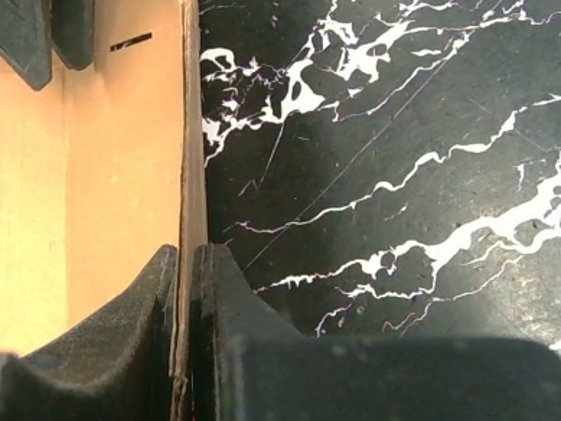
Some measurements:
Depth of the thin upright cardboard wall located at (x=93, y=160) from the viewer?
Maybe 31.3cm.

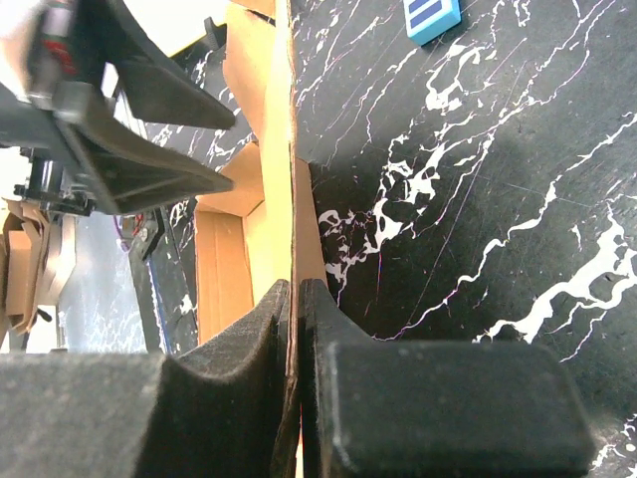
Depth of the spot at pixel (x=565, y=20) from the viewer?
Maybe 18.7cm.

